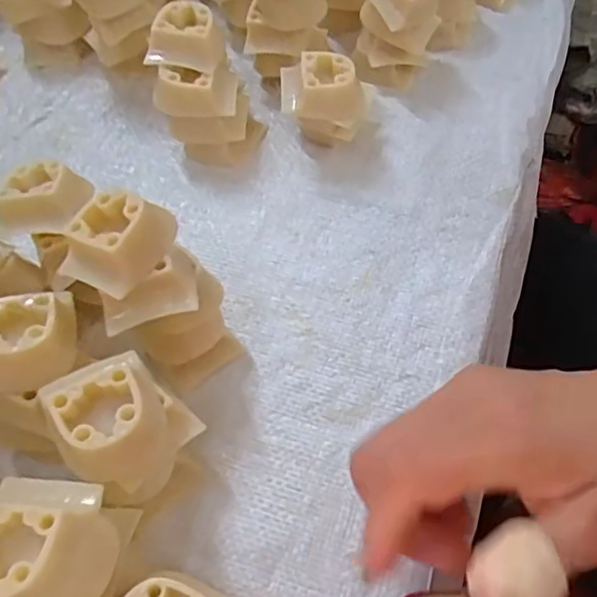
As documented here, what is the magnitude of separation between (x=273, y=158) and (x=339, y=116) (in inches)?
2.01

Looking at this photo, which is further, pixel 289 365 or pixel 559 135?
pixel 559 135

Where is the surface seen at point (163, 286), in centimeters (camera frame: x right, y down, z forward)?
(-5.4, -0.4, 26.3)

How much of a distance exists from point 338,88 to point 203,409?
0.183 metres

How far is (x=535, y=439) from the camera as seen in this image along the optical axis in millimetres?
162

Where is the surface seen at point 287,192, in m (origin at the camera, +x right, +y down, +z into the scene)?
(-0.005, -0.061, 0.366)

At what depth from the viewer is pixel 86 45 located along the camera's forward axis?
44.9 cm

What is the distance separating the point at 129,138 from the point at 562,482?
1.103 ft

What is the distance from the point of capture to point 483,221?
0.336 m

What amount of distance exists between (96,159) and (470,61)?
24.5cm

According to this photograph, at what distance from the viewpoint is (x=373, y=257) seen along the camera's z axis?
0.332m

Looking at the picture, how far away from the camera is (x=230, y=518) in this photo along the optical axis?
0.872ft

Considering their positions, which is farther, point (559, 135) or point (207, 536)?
point (559, 135)

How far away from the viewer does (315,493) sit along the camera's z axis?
0.266 meters

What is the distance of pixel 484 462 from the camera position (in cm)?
16.3

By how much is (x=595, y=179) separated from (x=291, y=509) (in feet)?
3.741

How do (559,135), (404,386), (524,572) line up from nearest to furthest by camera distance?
(524,572), (404,386), (559,135)

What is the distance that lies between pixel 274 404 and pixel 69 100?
26.2 centimetres

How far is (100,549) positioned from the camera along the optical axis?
22.9 cm

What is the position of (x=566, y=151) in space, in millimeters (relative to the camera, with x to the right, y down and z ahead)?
(541, -297, 1215)

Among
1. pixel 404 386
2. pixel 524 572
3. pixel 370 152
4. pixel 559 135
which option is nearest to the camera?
pixel 524 572

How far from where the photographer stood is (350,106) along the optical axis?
1.145ft

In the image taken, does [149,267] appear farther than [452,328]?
No
